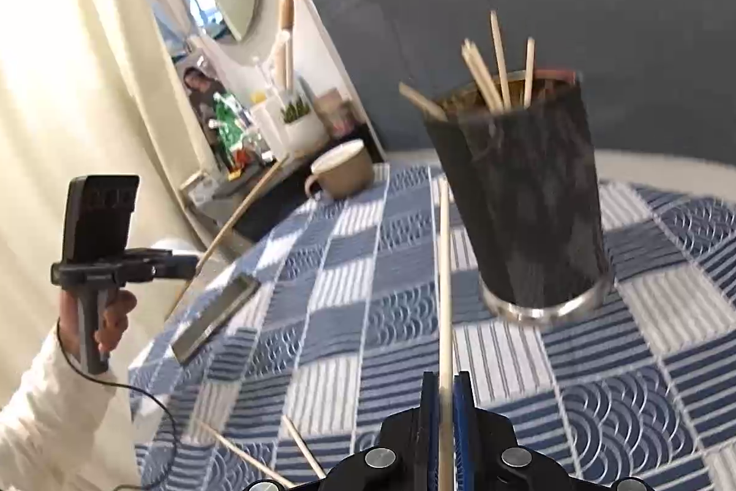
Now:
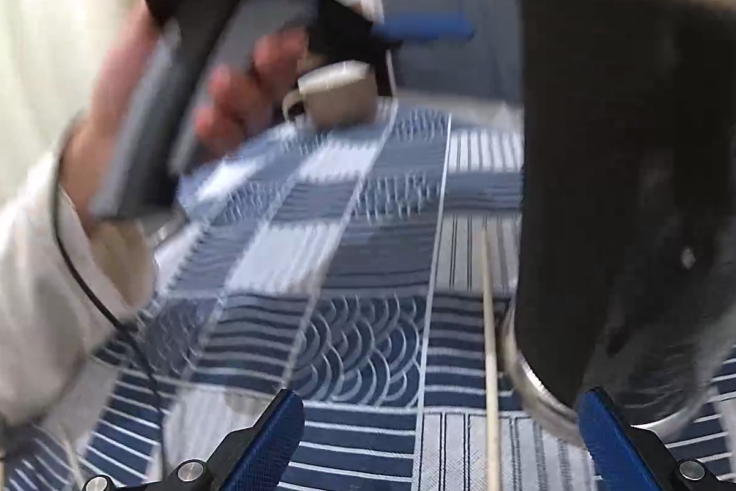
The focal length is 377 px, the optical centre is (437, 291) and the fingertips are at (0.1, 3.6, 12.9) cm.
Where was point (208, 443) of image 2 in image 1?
[321, 391]
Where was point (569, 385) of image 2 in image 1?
[512, 299]
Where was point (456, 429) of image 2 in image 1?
[462, 338]
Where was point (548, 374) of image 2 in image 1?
[504, 296]
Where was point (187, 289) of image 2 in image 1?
[277, 321]
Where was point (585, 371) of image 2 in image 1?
[513, 291]
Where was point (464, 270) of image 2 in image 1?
[463, 258]
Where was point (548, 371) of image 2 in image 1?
[503, 295]
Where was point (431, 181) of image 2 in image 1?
[425, 215]
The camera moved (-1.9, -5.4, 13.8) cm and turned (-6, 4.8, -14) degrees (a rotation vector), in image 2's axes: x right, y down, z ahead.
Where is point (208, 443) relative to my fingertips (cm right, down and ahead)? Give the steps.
In image 1: (321, 391)
Lens distortion: too large to triangulate
Estimated depth ≈ 15.5 cm
Right of the camera ≈ -11.7 cm
Down from the camera ≈ 7.7 cm
Offset = (right, down, depth) - fingertips = (-11.7, 7.7, 15.5) - (0.1, 3.6, 12.9) = (-11.8, 4.1, 2.6) cm
Between the fingers? no
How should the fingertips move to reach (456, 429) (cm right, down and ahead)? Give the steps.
In image 1: (462, 338)
Lens distortion: small
Without the rotation = (462, 338) rotated by (6, -4.8, 14) degrees = (423, 299)
Parallax in y = 299 - 429 = -130 px
Pixels from centre = 299 - 291 = 8 px
Depth = (focal length * move down - pixels from centre * move ahead) / parallax = (377 * (-5.4) - 8 * 13.8) / (-130) = (-2035.8 - 110.4) / (-130) = -2146.2 / (-130) = 16.5 cm
Right of the camera ≈ 0.9 cm
Down from the camera ≈ 6.3 cm
Offset = (right, down, depth) - fingertips = (0.9, 6.3, 16.5) - (0.1, 3.6, 12.9) = (0.8, 2.7, 3.6) cm
Between the fingers? no
